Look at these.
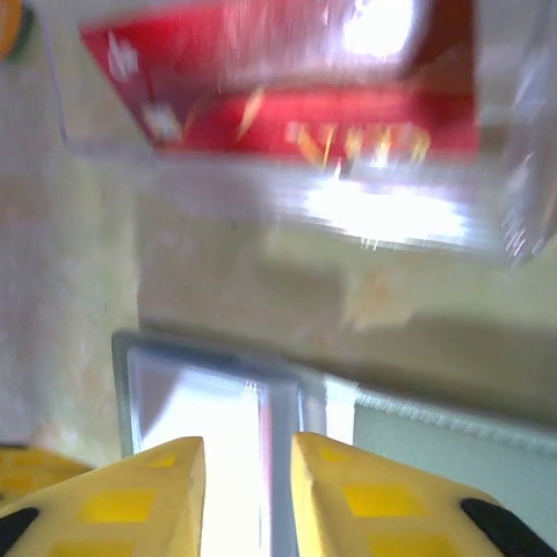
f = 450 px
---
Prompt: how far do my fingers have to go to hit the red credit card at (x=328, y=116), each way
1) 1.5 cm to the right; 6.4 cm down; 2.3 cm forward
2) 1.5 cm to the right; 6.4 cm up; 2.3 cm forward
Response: 2)

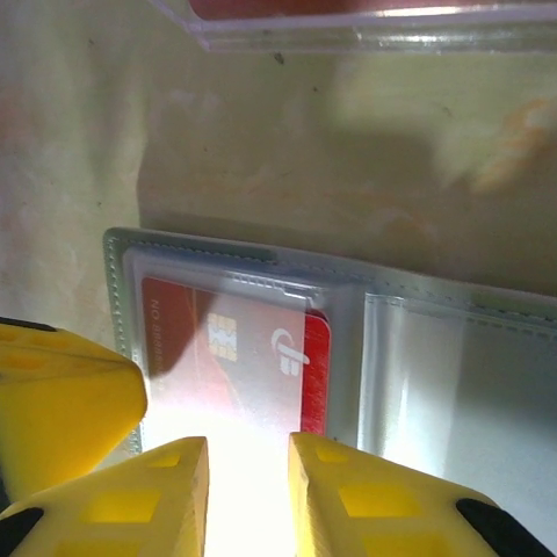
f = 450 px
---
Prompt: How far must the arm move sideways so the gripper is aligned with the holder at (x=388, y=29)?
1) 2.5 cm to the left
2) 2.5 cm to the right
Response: 2)

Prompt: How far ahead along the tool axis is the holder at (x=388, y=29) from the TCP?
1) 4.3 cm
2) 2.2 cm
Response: 2)

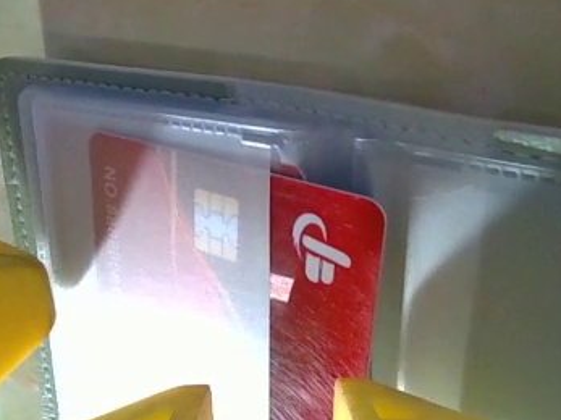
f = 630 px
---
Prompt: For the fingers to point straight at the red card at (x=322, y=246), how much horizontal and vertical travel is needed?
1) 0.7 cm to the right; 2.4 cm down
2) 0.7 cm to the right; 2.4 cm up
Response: 2)

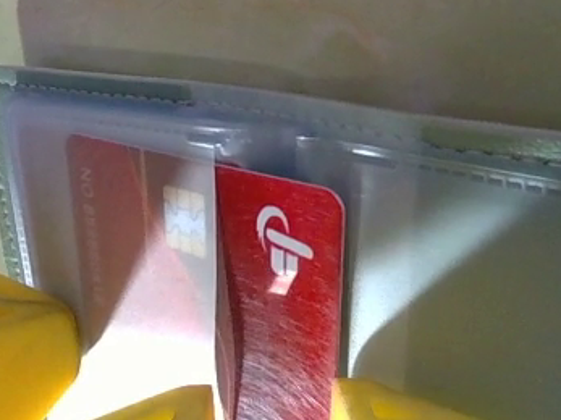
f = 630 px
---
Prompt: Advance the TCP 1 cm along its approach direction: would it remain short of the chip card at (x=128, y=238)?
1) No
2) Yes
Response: 2)

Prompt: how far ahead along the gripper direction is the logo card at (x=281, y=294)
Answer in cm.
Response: 0.7 cm

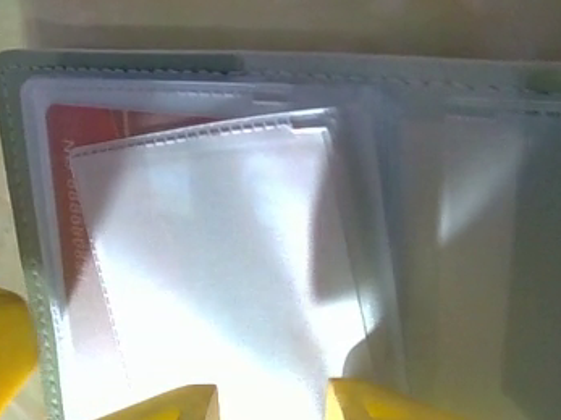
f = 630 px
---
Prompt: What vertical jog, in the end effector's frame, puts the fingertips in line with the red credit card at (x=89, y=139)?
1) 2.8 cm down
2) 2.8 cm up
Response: 2)

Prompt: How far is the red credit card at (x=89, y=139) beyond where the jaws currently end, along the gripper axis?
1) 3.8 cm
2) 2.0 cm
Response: 1)

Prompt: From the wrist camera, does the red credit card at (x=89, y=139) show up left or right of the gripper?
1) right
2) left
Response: 2)

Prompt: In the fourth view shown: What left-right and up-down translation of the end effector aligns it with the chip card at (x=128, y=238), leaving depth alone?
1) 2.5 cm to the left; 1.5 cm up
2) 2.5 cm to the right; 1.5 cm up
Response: 1)

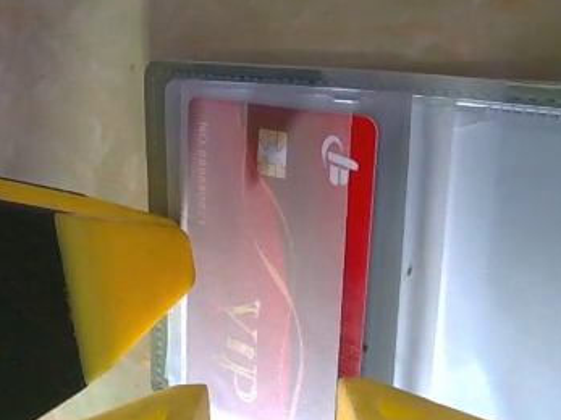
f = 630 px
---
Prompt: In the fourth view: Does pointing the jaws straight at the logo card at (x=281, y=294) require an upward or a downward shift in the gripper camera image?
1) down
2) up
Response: 2)

